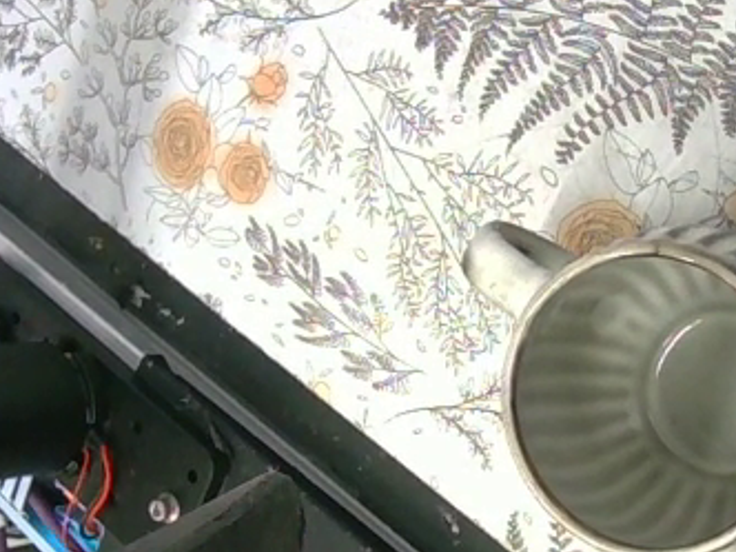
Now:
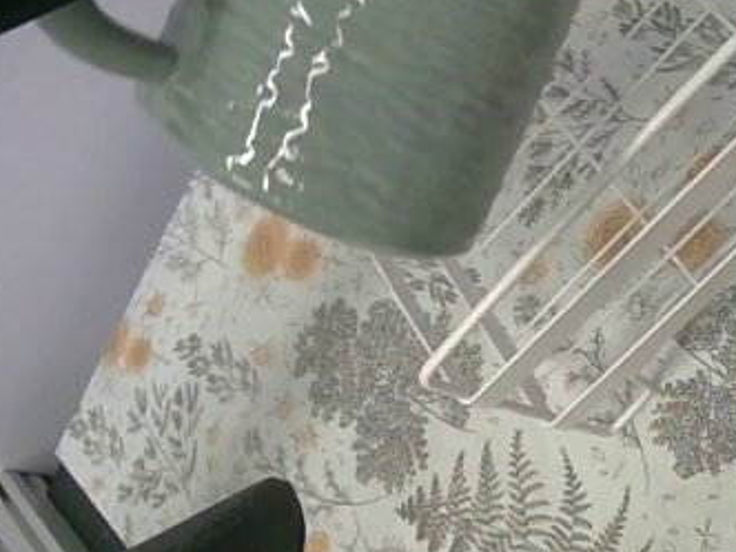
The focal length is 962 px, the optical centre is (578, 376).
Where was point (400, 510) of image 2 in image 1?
[387, 13]
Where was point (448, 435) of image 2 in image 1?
out of view
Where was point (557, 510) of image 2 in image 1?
out of view
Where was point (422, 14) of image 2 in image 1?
out of view
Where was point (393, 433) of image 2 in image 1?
out of view
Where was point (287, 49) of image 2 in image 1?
out of view
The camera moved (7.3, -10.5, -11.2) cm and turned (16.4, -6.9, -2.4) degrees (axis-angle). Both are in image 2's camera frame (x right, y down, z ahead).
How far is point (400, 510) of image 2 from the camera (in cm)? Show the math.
Match in image 1: (387, 13)
Lens distortion: small
Corrected for the turn = (387, 13) rotated by (-16.4, 6.9, 2.4) degrees = (523, 303)
Parallax in y = 303 - 510 = -207 px
Pixels from centre = 303 - 376 = -73 px
Depth = (focal length * move down - pixels from centre * move ahead) / parallax = (962 * (-10.5) - (-73) * (-11.2)) / (-207) = (-10101 - 817.6) / (-207) = -10918.6 / (-207) = 52.7 cm
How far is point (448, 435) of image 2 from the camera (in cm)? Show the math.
Match in image 1: out of view, so can't triangulate
Depth by eye: about 51.5 cm
